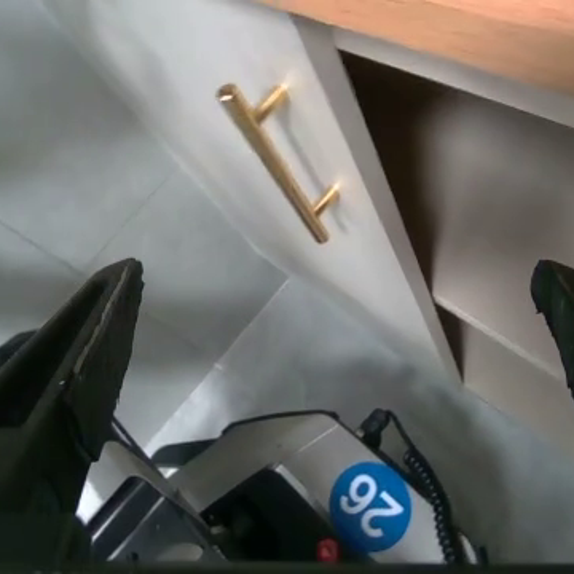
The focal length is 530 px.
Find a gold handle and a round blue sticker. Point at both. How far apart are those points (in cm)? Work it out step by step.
Gold handle: at (249, 114), depth: about 29.4 cm
Round blue sticker: at (370, 496), depth: about 65.0 cm
Offset in the image plane: about 37.8 cm
Depth offset = 65.0 - 29.4 = 35.6 cm
Total distance = sqrt(offset in the image plane^2 + depth offset^2) = sqrt(37.8^2 + 35.6^2) = 51.9 cm
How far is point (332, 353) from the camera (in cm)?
100.8
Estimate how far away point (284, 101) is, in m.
0.310
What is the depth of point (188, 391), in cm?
109.2
